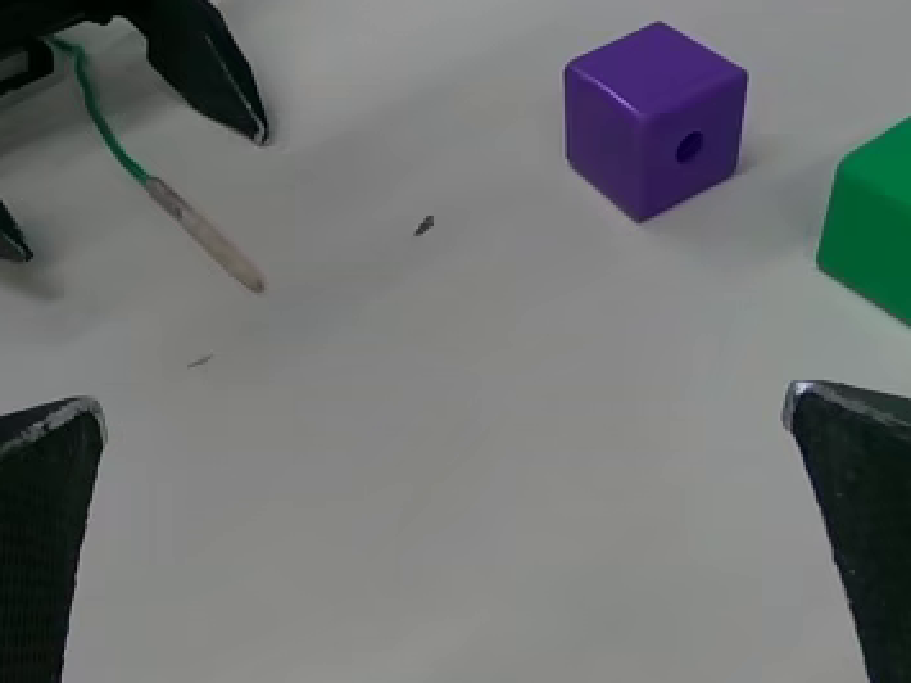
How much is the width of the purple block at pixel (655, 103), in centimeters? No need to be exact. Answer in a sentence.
A grasp on the purple block at pixel (655, 103) requires a jaw opening of about 4 centimeters.
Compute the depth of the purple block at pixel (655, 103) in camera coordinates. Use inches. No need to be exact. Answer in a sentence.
Relative to the camera, the purple block at pixel (655, 103) sits at a depth of 8 inches.
